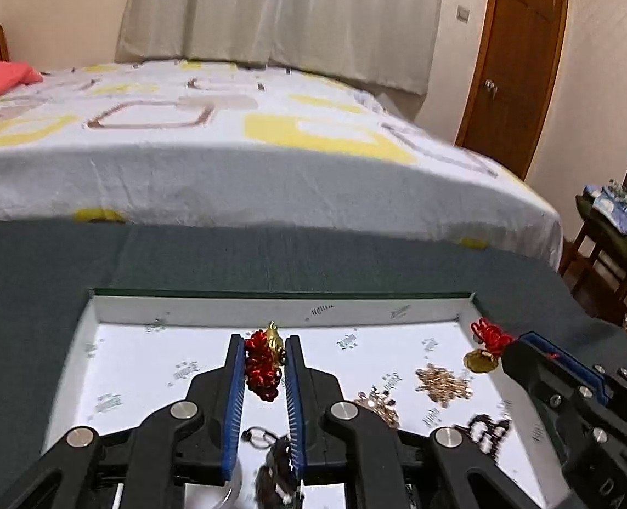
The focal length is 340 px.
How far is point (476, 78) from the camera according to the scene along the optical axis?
1.774 meters

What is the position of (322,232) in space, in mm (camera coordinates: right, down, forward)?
(12, -29, 439)

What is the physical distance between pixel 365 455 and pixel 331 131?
20.89 inches

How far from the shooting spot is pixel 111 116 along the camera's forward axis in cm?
49.3

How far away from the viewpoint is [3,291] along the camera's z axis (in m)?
0.217

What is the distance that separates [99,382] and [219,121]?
0.436 m

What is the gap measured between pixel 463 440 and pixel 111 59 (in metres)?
1.994

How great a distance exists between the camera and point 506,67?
1.752 metres

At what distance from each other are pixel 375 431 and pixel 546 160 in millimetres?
2873

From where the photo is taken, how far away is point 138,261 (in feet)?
1.036

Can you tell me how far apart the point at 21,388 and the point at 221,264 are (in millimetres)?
229

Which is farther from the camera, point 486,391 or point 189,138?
point 189,138

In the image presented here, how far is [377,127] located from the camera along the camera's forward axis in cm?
66.8

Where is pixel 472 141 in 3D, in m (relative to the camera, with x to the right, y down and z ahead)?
(1.100, -0.761, 2.040)

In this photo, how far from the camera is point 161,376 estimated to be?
19.8cm

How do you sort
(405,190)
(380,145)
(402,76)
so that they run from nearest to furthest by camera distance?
(405,190) < (380,145) < (402,76)

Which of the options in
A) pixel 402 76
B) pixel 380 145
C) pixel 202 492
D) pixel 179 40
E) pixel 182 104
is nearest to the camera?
pixel 202 492

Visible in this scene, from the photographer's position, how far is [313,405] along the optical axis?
8.0 centimetres

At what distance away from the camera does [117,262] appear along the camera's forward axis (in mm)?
305

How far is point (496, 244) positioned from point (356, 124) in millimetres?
349

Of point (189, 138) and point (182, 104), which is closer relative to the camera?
point (189, 138)

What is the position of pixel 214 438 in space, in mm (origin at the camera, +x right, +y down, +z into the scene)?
(-22, 43, 68)

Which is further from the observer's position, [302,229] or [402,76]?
[402,76]
